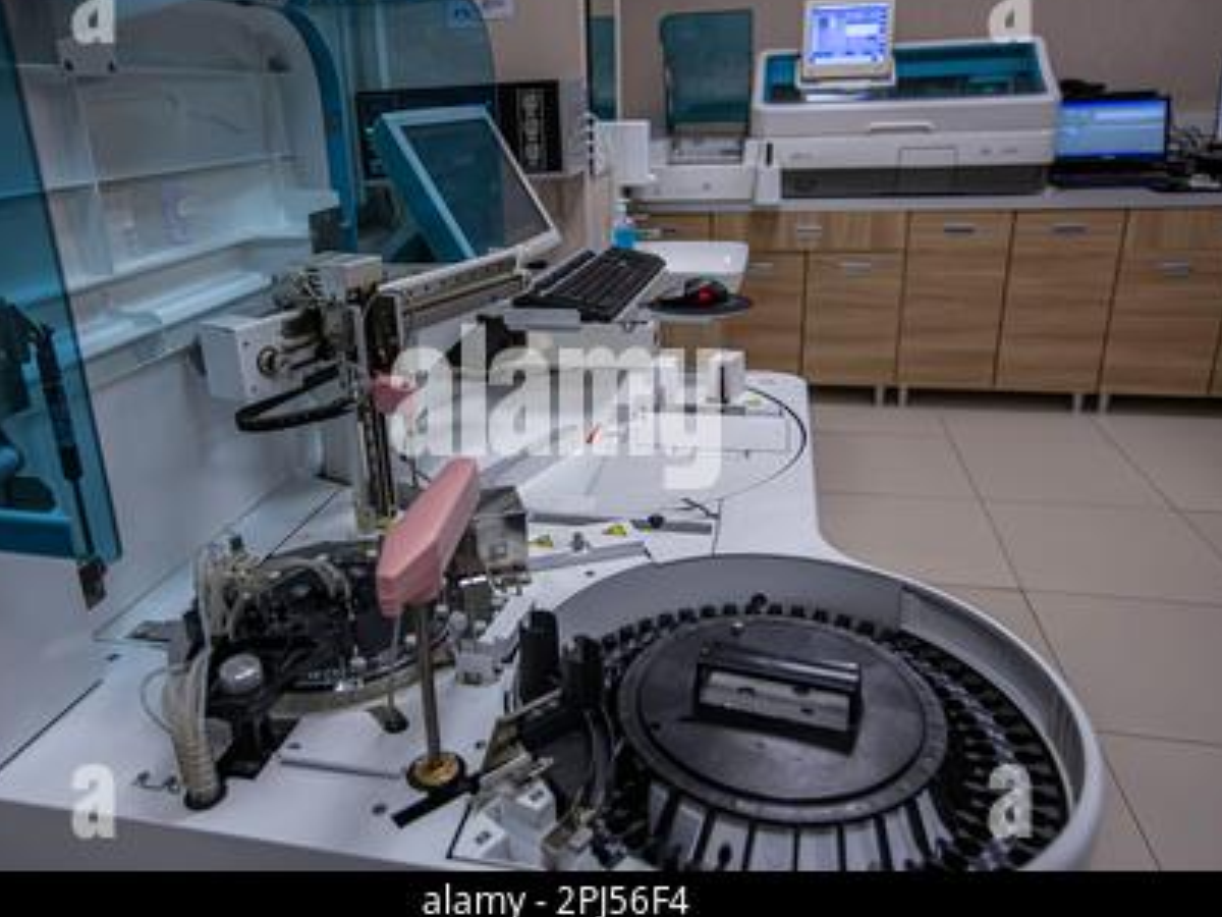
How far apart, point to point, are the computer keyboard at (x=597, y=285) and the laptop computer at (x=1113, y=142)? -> They're about 2.88 m apart.
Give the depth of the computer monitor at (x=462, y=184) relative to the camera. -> I'd say 1.92 m.
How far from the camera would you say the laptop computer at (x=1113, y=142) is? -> About 4.04 m.
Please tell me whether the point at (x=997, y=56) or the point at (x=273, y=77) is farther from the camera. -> I think the point at (x=997, y=56).
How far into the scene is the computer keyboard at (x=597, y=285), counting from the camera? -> 1.94 m from the camera.
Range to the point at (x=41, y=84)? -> I'd say 1.46 m.
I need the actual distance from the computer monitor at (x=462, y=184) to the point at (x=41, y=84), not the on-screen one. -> ~0.67 m
